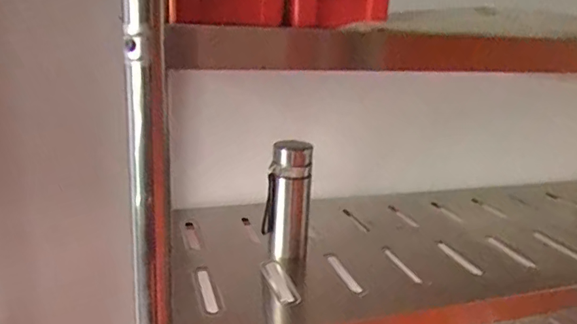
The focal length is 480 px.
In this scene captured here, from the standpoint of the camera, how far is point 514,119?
4.005 ft

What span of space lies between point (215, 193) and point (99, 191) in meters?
0.28

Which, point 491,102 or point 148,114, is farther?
point 491,102

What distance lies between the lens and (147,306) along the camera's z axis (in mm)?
558

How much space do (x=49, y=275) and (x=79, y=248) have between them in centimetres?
11.6

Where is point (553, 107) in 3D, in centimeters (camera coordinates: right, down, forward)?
(66.5, -13.7, 121.0)

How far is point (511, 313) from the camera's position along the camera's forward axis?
75.2 cm

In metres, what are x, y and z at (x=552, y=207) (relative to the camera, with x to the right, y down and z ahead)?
(0.649, 0.112, 1.184)

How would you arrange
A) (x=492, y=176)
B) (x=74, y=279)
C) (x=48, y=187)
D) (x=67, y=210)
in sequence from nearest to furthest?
1. (x=48, y=187)
2. (x=67, y=210)
3. (x=74, y=279)
4. (x=492, y=176)

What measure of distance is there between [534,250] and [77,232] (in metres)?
0.89

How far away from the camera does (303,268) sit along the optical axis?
836mm

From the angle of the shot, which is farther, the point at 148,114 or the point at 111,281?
the point at 111,281

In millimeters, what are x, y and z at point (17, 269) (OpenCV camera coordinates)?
(-499, 199, 889)

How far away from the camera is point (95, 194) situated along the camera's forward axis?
0.76 meters

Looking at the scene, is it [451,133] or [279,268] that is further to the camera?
[451,133]

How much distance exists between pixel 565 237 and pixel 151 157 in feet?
3.11

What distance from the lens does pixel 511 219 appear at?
3.568ft

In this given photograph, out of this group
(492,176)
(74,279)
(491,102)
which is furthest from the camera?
(492,176)

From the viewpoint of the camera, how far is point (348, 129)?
3.598ft

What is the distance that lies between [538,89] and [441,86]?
0.28 metres

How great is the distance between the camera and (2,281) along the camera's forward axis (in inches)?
35.68

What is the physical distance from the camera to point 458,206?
1128 mm

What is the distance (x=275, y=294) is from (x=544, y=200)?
76.4cm
